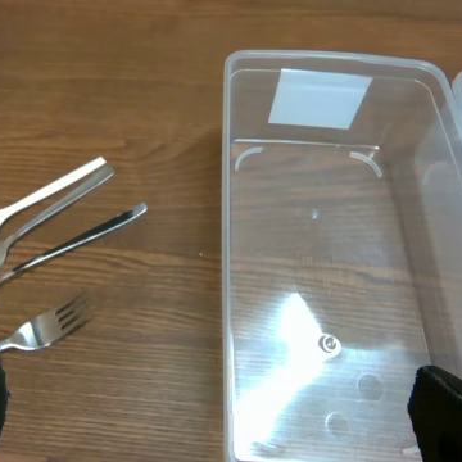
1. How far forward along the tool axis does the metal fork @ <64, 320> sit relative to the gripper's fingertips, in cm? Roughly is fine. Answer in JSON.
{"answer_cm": 19}
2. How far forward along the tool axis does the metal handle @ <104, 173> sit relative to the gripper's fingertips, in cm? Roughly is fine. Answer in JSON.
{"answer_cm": 31}
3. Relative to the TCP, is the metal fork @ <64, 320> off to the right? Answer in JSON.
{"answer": false}
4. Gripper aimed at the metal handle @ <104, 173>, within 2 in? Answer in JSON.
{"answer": false}
